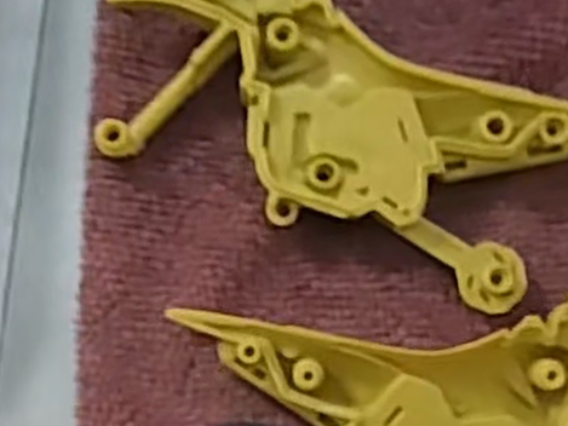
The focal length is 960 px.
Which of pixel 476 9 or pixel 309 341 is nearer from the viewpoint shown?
pixel 309 341

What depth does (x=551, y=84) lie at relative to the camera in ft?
0.682

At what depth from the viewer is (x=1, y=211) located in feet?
0.682

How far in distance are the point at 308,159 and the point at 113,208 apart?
4.2cm

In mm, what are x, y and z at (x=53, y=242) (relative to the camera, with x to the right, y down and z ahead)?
(-50, 7, 208)

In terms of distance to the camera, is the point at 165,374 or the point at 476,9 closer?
the point at 165,374

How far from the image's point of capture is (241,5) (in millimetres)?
205

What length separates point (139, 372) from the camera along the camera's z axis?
0.197 metres

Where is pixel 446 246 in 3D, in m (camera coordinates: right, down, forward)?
(0.034, 0.007, 0.199)

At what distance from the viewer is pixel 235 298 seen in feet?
0.657

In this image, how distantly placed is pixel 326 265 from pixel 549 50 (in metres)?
0.065

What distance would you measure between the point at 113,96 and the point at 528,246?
0.309ft

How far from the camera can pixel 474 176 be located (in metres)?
0.202

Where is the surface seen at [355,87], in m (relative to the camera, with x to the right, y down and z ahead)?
(0.015, -0.026, 0.204)

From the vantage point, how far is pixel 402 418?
18.8 cm

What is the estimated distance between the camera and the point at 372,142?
20.0 cm

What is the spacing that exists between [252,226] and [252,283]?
12 millimetres

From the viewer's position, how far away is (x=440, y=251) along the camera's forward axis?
19.9 cm

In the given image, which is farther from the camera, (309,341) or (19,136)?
(19,136)

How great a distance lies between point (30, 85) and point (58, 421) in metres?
0.074
